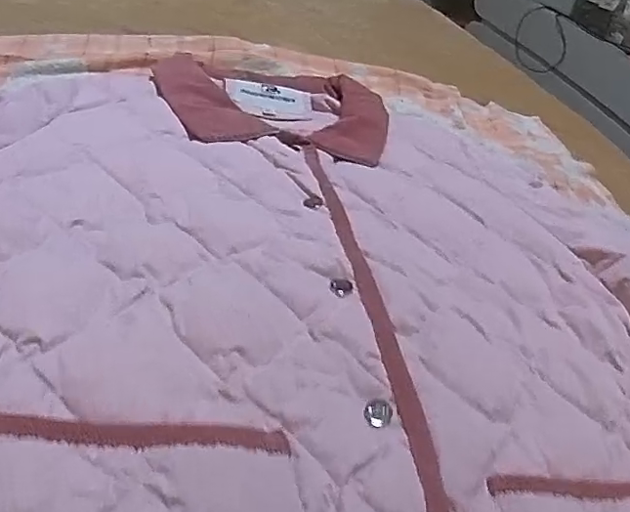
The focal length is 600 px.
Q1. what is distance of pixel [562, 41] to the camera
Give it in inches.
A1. 75.2 in

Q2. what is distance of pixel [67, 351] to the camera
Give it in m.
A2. 0.254 m

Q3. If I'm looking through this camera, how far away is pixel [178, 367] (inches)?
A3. 10.4 in

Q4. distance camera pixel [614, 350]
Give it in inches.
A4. 16.1 in

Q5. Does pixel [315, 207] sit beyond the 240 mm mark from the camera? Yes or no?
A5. yes

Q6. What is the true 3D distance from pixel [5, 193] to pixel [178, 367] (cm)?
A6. 18.0 cm

